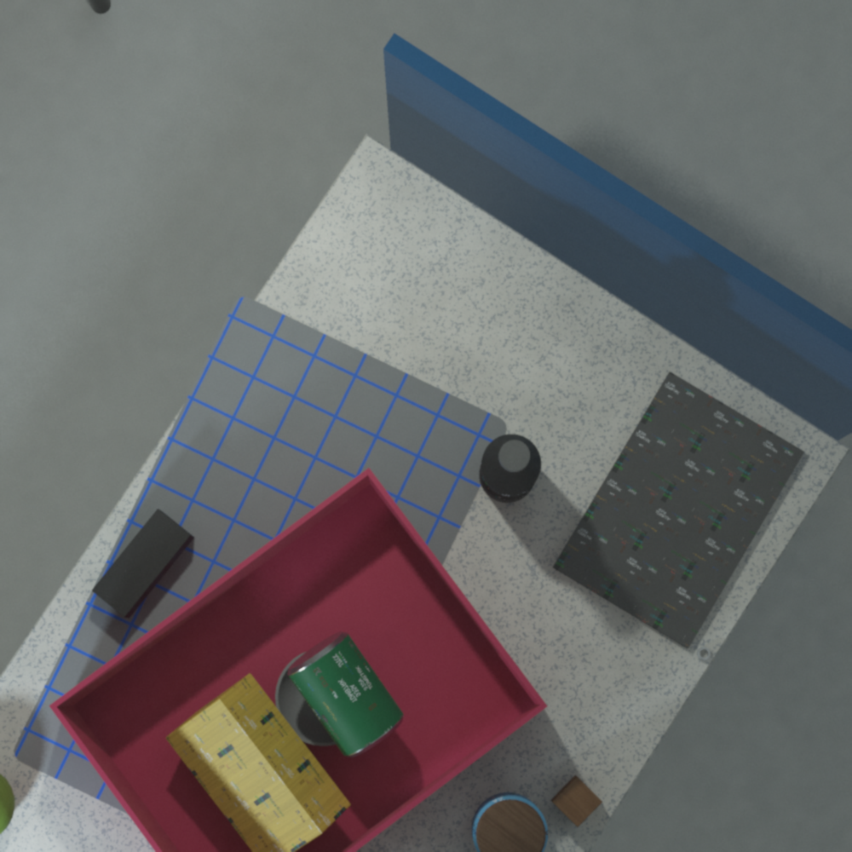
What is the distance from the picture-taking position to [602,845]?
11.128 feet

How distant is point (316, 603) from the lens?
2.657 m

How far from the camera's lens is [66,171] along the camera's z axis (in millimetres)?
3485

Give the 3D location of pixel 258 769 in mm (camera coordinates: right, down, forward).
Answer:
(-168, 346, 2540)

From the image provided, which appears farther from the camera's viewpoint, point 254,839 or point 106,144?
point 106,144

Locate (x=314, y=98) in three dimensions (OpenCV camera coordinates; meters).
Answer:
(-0.154, -0.454, 3.495)

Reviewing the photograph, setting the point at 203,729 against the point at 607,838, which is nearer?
the point at 203,729

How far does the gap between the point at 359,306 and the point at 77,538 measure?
89.0 centimetres

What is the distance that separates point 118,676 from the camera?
264.9 centimetres

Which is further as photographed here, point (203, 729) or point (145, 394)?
point (145, 394)

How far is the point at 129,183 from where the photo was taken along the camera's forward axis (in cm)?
348.3

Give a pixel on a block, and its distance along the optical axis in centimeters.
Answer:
[142,563], 262.0 centimeters

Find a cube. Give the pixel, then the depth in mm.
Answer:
(576,801), 2603 mm

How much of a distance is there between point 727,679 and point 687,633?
2.585 ft

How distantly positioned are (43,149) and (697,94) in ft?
2.976

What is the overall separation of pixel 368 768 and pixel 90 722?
295mm

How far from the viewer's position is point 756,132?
3490 millimetres

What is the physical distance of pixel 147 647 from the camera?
2.621m

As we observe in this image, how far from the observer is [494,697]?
2647 millimetres
